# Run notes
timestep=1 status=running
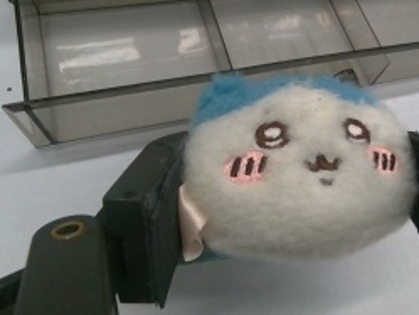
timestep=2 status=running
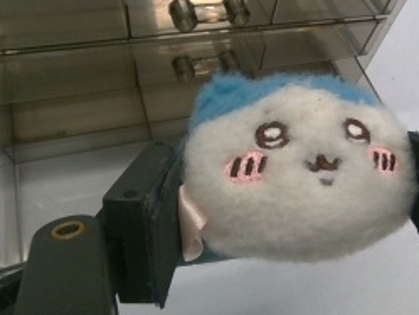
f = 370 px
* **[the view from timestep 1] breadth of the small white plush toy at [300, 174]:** 5.2 centimetres.
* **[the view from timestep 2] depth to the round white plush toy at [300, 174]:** 7.3 centimetres.
